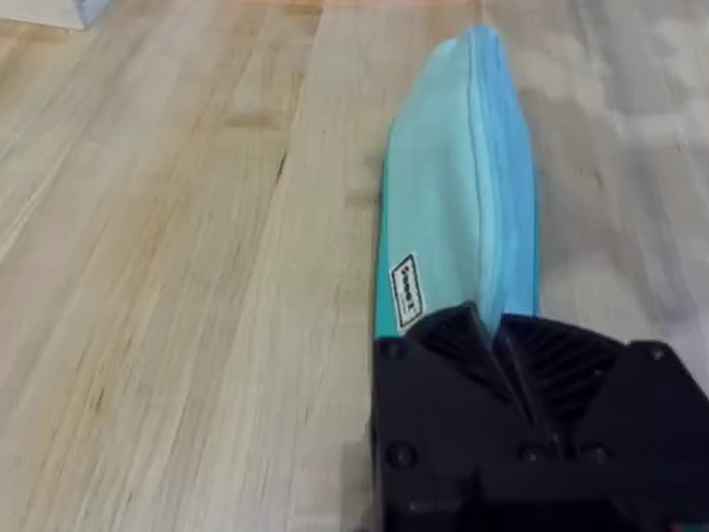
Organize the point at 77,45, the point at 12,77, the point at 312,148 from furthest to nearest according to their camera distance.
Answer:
the point at 77,45 > the point at 12,77 > the point at 312,148

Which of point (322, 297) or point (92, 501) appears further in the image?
point (322, 297)

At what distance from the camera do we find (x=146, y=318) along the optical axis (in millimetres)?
286

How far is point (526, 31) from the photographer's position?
45.7 centimetres

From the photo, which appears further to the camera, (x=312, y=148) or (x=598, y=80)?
(x=598, y=80)

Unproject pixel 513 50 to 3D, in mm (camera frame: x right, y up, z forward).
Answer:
(130, 176, 440)

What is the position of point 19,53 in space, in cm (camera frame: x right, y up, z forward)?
(-25.2, 16.0, 41.4)

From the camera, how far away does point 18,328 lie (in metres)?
0.28

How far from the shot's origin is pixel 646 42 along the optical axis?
45.6 cm

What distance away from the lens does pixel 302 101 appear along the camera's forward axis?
392 millimetres

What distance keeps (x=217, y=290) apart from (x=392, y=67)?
23.3 cm

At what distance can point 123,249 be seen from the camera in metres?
0.31

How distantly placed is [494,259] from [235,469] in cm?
14.7

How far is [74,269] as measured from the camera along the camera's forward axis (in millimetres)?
303

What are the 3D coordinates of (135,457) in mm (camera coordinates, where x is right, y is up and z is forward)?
(-99, -86, 245)

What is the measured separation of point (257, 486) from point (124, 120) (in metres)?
0.27

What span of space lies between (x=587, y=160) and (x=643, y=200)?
0.151 feet

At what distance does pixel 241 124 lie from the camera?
1.235 ft

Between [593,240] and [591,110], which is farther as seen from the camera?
[591,110]

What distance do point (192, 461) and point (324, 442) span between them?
0.06m

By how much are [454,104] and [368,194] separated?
0.332 feet

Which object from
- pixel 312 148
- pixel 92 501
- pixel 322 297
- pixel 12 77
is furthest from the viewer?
pixel 12 77

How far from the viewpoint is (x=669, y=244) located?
0.33 meters
